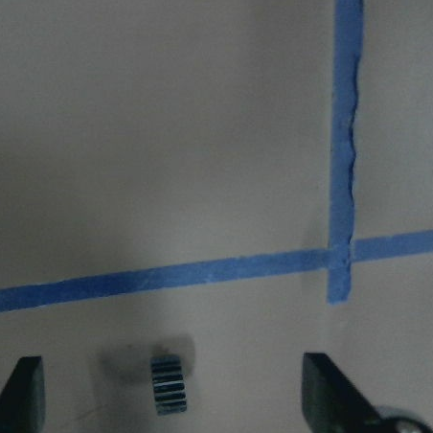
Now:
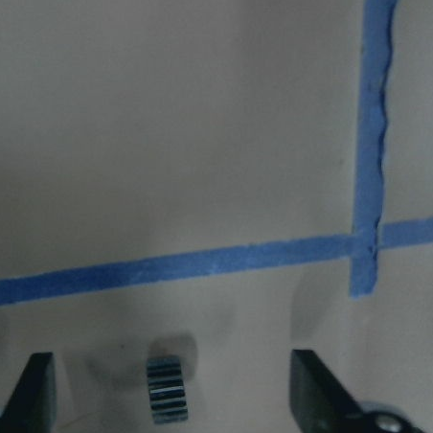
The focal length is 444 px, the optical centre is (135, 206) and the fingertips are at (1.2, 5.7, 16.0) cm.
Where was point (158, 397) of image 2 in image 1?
[161, 389]
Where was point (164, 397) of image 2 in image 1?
[166, 390]
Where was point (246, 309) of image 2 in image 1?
[238, 314]
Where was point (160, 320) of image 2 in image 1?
[163, 323]
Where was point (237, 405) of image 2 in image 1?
[230, 399]
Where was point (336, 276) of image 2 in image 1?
[316, 285]
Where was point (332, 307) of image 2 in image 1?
[313, 312]
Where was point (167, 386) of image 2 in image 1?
[168, 380]
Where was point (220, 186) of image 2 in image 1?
[215, 206]
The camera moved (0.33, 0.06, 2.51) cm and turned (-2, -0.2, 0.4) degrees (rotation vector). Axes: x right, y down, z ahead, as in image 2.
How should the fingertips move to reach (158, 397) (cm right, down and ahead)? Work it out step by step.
Same point in image 1: (161, 389)
Lens distortion: small
Without the rotation = (161, 389) rotated by (2, 0.2, -0.4) degrees = (163, 371)
Shift in y = 371 - 397 = -26 px
Pixels from centre = 371 - 206 = 165 px
Depth = (focal length * move down - pixels from centre * move ahead) / shift = (444 * 0.06 - 165 * 2.51) / (-26) = (26.64 - 414.15) / (-26) = -387.51 / (-26) = 14.9 cm
Right of the camera = (x - centre x) * depth / focal length = (158 - 135) * 14.9 / 444 = 0.8 cm
Down from the camera = (y - centre y) * depth / focal length = (397 - 206) * 14.9 / 444 = 6.4 cm
From the fingertips = (right, down, depth) - fingertips = (0.8, 6.4, 14.9) - (1.2, 5.7, 16.0) = (-0.4, 0.7, -1.1) cm
Between the fingers? yes
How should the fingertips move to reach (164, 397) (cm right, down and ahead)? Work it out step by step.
Same point in image 1: (166, 390)
Lens distortion: small
Without the rotation = (166, 390) rotated by (2, 0.2, -0.4) degrees = (168, 372)
Shift in y = 372 - 397 = -25 px
Pixels from centre = 372 - 206 = 166 px
Depth = (focal length * move down - pixels from centre * move ahead) / shift = (444 * 0.06 - 166 * 2.51) / (-25) = (26.64 - 416.66) / (-25) = -390.02 / (-25) = 15.6 cm
Right of the camera = (x - centre x) * depth / focal length = (164 - 135) * 15.6 / 444 = 1.0 cm
Down from the camera = (y - centre y) * depth / focal length = (397 - 206) * 15.6 / 444 = 6.7 cm
From the fingertips = (right, down, depth) - fingertips = (1.0, 6.7, 15.6) - (1.2, 5.7, 16.0) = (-0.2, 1.0, -0.4) cm
Between the fingers? yes
